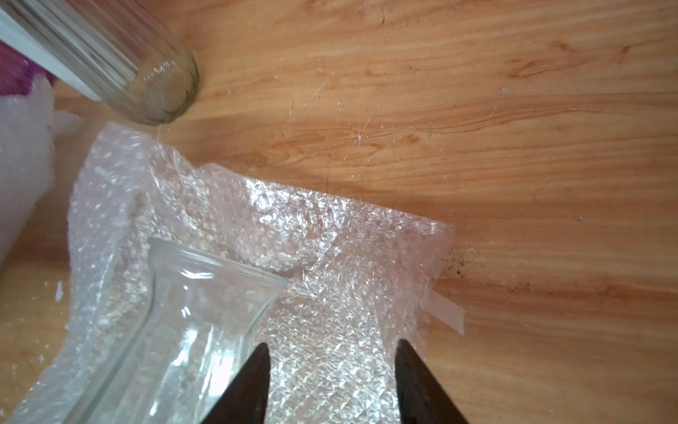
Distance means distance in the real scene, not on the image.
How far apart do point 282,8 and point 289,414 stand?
39.5 centimetres

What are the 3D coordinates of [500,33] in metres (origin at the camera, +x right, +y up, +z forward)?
(0.146, 0.150, 0.230)

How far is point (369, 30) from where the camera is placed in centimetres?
26.7

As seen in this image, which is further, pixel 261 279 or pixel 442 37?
pixel 442 37

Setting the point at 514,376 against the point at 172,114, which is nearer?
the point at 514,376

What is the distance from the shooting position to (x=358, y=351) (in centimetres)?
17.9

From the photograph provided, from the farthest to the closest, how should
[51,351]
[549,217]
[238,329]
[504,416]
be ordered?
[51,351] > [238,329] > [549,217] > [504,416]

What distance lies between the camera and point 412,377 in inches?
3.05

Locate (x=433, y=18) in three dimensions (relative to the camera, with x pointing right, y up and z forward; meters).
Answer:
(0.094, 0.180, 0.252)

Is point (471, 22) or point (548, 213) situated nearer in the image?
point (548, 213)

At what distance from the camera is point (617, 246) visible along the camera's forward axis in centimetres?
16.4

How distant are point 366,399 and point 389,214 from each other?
0.122 m

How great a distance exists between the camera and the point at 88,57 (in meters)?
0.232

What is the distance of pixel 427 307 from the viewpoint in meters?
0.178

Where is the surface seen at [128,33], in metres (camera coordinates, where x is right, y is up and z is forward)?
(-0.206, 0.162, 0.242)

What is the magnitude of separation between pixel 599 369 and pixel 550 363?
0.079 feet

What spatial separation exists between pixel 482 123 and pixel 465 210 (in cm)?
7.3

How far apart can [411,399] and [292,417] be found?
0.136 meters

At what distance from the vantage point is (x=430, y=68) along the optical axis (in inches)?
9.29

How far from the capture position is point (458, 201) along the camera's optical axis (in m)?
0.195

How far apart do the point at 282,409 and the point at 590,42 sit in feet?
1.174

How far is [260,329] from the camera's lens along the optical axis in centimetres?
19.9

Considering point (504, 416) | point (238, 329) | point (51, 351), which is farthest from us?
point (51, 351)
